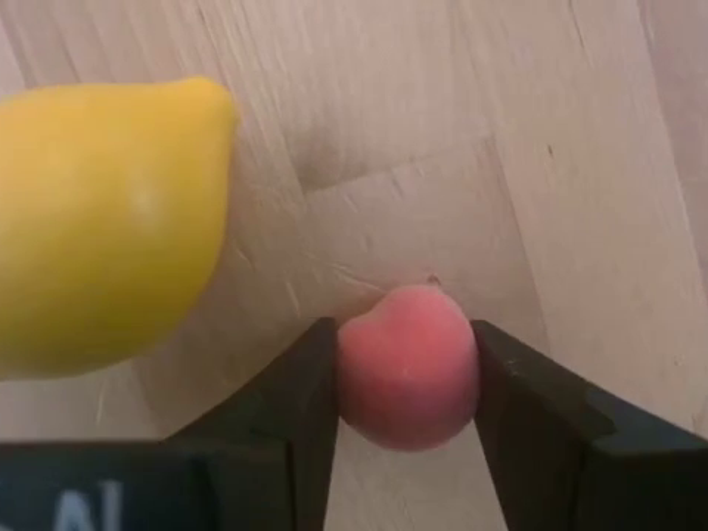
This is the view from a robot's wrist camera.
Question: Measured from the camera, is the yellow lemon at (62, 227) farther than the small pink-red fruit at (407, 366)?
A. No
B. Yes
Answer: A

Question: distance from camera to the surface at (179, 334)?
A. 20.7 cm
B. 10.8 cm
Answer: B

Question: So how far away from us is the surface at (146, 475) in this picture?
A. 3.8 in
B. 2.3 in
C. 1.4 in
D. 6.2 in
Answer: C

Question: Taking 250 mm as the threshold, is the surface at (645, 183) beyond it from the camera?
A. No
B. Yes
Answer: A

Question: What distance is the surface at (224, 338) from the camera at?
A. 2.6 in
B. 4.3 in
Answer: B

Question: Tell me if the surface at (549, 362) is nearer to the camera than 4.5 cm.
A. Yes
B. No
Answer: B

